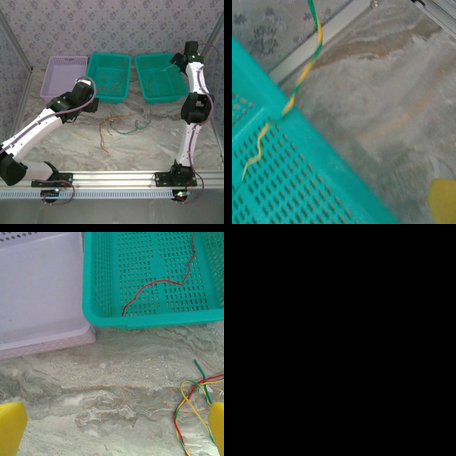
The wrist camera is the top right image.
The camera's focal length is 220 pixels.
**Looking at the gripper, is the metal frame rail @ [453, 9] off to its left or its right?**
Right

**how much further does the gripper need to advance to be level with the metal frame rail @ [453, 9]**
22.5 centimetres

